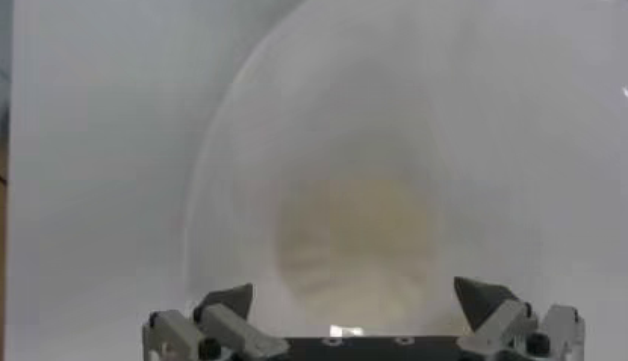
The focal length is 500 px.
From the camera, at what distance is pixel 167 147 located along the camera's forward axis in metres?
0.25

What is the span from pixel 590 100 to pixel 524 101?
0.04 m

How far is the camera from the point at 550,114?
27.8 centimetres

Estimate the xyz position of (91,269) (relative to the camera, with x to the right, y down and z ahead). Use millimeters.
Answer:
(-108, 43, 246)

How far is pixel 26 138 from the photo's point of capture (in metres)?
0.24

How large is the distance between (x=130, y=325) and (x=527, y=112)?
0.783 ft

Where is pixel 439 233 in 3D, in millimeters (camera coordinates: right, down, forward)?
(69, 29, 270)

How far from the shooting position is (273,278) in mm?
250

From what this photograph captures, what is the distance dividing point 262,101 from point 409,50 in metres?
0.08

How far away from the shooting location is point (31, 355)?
0.24 meters

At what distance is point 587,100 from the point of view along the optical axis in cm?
27.9

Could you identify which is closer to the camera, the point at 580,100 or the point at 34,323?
the point at 34,323

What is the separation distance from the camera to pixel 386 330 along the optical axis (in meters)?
0.26

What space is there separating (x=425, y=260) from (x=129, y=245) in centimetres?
15.3

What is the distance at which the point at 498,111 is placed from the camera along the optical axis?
27.3 centimetres

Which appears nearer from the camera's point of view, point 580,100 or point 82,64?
point 82,64

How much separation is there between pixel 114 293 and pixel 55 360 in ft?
0.14

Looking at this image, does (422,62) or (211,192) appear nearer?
(211,192)

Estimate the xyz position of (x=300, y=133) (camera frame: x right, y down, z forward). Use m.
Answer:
(-0.006, -0.023, 0.249)

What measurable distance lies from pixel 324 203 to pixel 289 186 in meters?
0.02

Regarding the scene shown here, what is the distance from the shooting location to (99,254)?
9.69 inches
